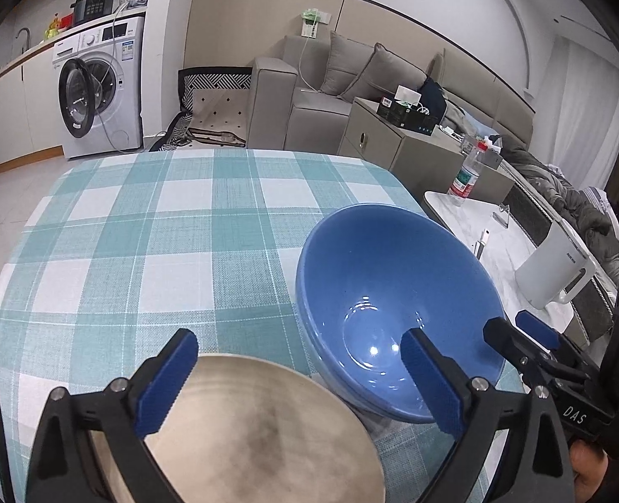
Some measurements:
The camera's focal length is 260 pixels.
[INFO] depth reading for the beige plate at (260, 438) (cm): 14.5
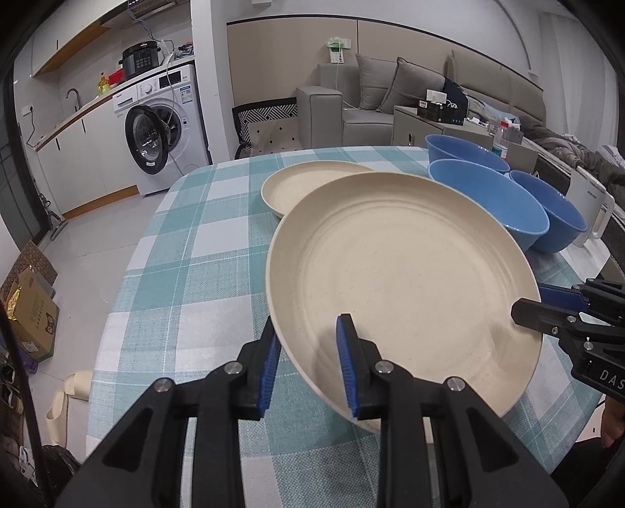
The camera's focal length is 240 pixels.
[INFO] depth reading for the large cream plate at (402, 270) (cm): 15.9
